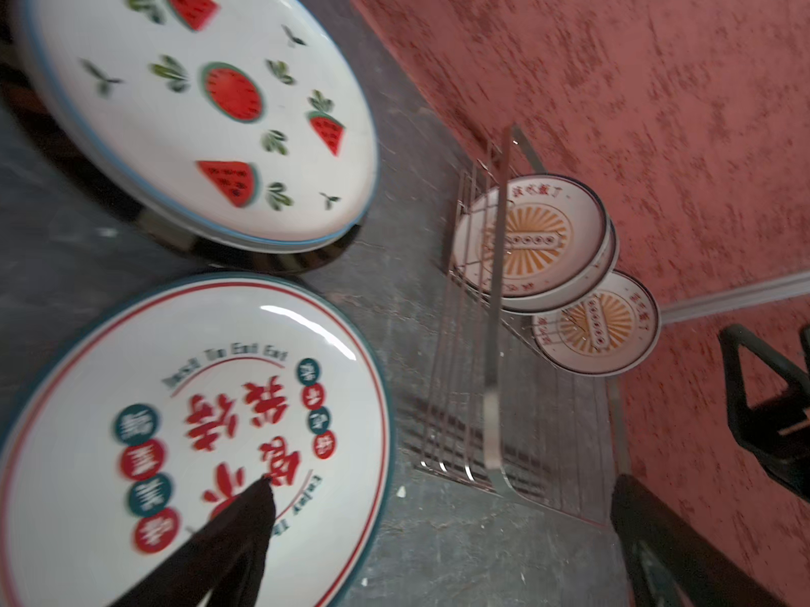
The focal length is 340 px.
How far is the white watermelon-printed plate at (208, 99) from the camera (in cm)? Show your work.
Physical span ≈ 20.3 cm
Edges: (62, 126), (373, 126)
Span in the image = 373 - 62 = 311 px
Depth = focal length × physical span / span in the image = 340 × 20.3 / 311 = 22.2 cm
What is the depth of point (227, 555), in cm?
7.5
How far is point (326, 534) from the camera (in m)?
0.217
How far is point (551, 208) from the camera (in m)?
0.413
